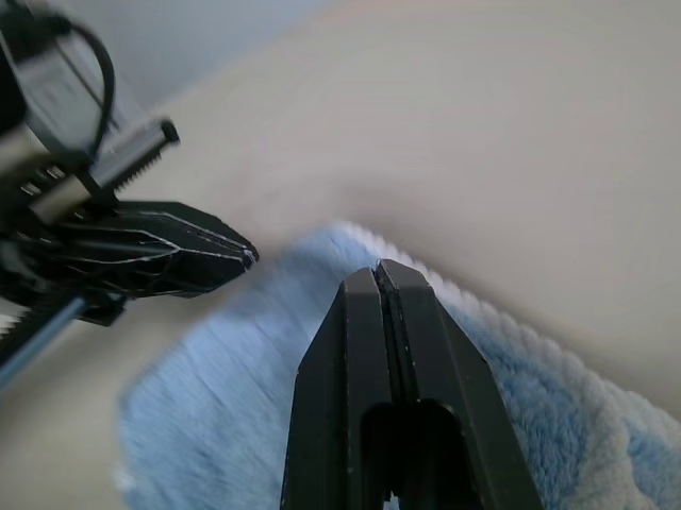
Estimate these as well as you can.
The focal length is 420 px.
What's the depth to the towel located at (235, 392)?

About 14.3 cm.

Determine whether the point at (241, 443) is positioned at a distance of less than 26 cm from the camera. (yes/no)

Yes.

Camera-to-point at (106, 293) range?

About 15.7 cm.

Next: the point at (438, 359) or the point at (216, 243), which is closer to the camera?

The point at (438, 359).

